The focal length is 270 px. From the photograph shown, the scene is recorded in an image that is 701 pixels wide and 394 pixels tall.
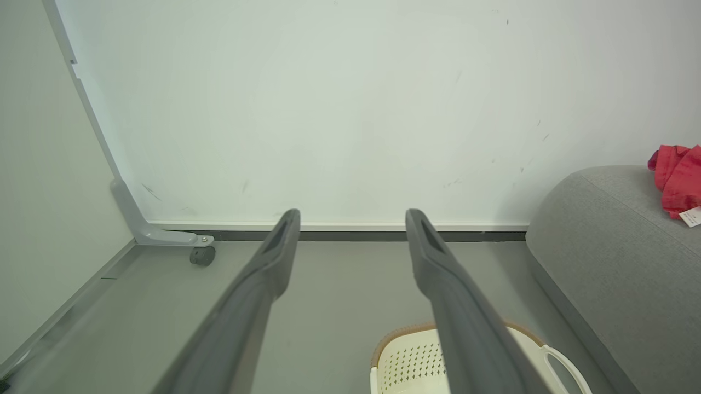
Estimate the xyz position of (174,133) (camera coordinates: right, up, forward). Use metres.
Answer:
(-0.440, 0.185, 0.637)

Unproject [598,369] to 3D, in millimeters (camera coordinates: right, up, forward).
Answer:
(519, -342, 520)

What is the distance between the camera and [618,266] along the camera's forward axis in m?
0.449

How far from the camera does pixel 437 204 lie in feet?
2.552

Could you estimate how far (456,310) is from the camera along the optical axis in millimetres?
74

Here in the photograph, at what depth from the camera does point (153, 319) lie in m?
0.591

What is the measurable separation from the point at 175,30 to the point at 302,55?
26.6cm

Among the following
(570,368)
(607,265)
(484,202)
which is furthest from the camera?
(484,202)

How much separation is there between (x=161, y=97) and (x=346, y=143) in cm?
44.5

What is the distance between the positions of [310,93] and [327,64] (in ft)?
0.239

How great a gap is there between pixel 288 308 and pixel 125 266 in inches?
19.08

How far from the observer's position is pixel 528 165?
2.360 ft

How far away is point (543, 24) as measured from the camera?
21.36 inches

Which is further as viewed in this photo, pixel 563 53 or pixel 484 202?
pixel 484 202

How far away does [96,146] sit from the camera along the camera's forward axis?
57.1cm

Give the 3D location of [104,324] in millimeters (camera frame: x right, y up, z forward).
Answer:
(-572, -270, 573)

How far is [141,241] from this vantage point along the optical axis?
0.693 m

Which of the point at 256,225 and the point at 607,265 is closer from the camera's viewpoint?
the point at 607,265

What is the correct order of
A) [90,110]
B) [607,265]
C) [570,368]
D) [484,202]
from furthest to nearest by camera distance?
1. [484,202]
2. [90,110]
3. [607,265]
4. [570,368]

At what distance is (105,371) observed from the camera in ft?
1.617

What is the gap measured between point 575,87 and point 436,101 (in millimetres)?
342

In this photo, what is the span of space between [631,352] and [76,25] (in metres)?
1.231

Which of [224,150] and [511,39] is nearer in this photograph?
[511,39]
